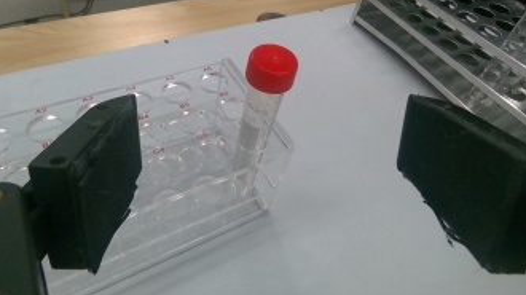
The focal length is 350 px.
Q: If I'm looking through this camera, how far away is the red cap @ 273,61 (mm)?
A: 143 millimetres.
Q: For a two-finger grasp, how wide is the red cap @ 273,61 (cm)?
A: 1.9 centimetres.
